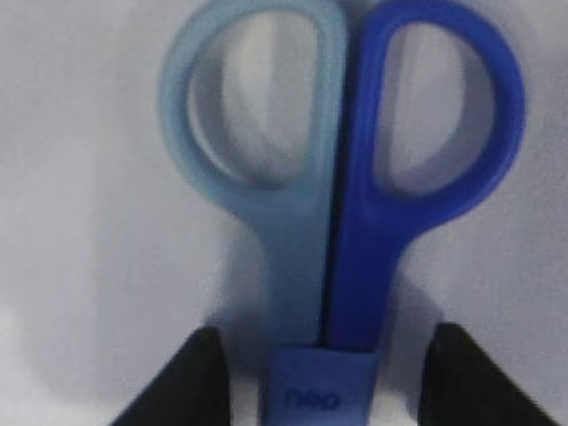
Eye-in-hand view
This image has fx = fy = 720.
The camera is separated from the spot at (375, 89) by 103 millimetres.
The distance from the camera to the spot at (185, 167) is 108 millimetres.
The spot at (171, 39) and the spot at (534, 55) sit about 53 millimetres from each other.
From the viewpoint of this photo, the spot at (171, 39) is 107 millimetres away.
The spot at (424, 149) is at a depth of 109 millimetres.
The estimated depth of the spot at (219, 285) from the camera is 117 millimetres.
